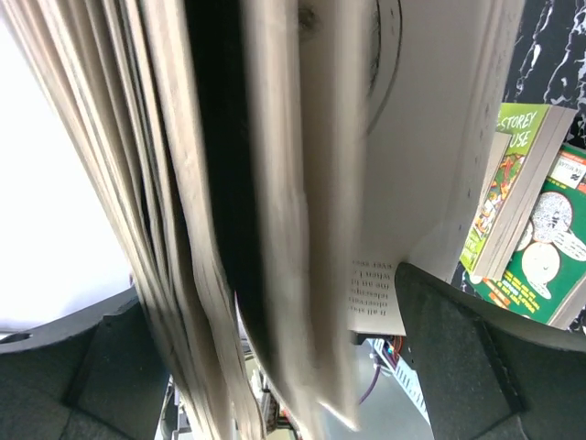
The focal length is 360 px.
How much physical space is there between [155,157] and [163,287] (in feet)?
0.120

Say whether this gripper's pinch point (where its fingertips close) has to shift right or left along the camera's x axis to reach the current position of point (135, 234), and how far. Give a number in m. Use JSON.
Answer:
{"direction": "left", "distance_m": 0.039}

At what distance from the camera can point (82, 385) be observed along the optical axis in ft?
0.243

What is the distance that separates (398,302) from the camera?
14.5 centimetres

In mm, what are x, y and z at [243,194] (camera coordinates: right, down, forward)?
(-15, -8, 101)

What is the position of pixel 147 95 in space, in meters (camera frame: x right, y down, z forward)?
(-0.032, -0.027, 0.075)

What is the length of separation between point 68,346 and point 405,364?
63.2 cm

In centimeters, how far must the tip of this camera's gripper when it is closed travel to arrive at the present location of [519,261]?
35.9

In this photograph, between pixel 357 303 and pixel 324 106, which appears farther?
pixel 357 303

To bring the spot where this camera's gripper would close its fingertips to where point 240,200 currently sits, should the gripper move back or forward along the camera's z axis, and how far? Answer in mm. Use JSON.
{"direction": "back", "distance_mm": 46}

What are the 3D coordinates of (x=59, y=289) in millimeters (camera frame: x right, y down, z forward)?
(-538, 148, 804)

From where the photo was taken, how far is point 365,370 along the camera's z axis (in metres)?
0.743

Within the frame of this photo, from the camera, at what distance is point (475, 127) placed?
4.46 inches

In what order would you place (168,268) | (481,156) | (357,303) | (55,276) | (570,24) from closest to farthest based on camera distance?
(168,268) → (481,156) → (357,303) → (570,24) → (55,276)

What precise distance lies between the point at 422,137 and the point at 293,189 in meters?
0.055

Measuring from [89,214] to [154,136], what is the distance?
81.0cm

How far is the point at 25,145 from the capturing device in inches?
27.81

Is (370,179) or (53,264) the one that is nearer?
(370,179)

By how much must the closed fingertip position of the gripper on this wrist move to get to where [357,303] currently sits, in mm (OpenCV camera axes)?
(30, 17, 14)

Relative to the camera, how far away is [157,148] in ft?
0.266

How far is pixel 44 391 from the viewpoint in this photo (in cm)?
6.3

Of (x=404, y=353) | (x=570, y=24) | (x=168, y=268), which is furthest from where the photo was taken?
(x=404, y=353)

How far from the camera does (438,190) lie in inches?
4.91

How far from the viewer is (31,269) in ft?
2.550

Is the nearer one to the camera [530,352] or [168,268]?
[530,352]

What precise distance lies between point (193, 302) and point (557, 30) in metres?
0.529

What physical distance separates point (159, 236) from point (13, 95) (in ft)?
2.664
